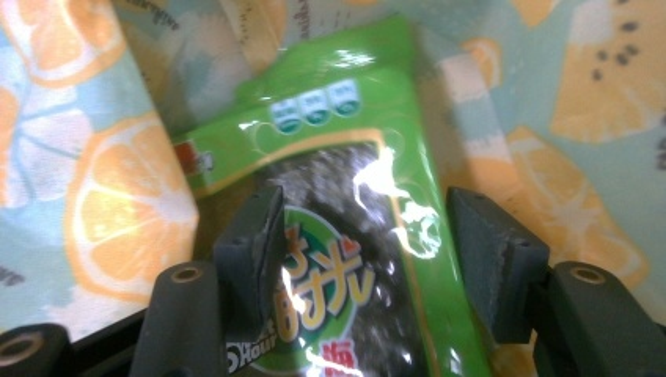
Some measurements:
Find the distance between the single green snack packet at 346,259 and the camera. In centimetres, please.
Answer:
Close to 10.6 centimetres.
Can you tell how far point 384,121 is from the camera, in centimetres?
Answer:
Its depth is about 9.0 centimetres.
